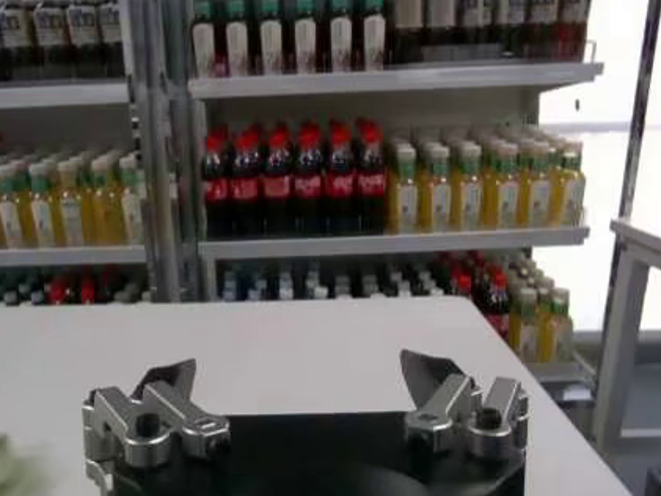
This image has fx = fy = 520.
Is the spot at (x=51, y=273) set back farther from the camera than the spot at (x=167, y=259)?
yep
Is the spot at (x=278, y=234) set back farther from the camera than the spot at (x=463, y=101)?
nope
Is the spot at (x=63, y=134) set back farther from the camera than the spot at (x=223, y=223)?
yep
distance the spot at (x=223, y=223) and the spot at (x=463, y=101)
Give it in m. Round it.
0.7
distance from camera to the spot at (x=319, y=295) (m)? Round it.
1.2
Determine the distance from the spot at (x=278, y=234) to the spot at (x=63, y=134). Give it in m. Round it.
0.7
